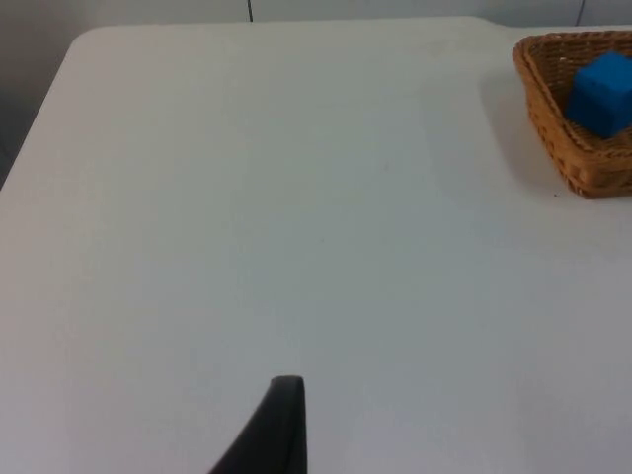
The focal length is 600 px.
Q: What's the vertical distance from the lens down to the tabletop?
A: 38.1 centimeters
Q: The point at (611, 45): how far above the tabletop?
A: 5.8 centimeters
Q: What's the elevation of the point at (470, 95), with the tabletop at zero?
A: 0.0 centimeters
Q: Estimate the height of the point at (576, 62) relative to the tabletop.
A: 4.4 centimeters
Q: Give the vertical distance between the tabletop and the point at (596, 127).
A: 2.6 centimeters
